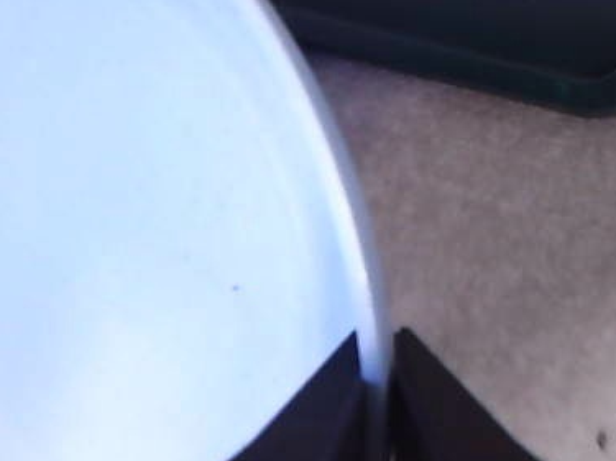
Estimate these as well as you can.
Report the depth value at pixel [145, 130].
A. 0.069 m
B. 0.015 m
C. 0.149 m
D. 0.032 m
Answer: C
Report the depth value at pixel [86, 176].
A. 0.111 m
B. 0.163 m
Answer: B
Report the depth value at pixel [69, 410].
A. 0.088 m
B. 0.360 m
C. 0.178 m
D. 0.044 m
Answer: C
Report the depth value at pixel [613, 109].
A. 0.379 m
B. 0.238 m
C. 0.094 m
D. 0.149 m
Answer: B
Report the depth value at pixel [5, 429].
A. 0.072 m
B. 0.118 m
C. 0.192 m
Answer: C
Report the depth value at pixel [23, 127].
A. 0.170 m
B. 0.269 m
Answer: A
